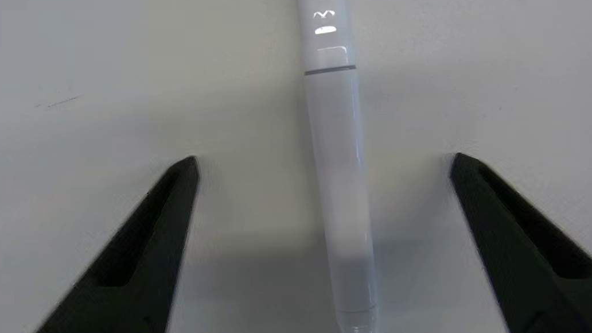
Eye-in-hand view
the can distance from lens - can't see any can
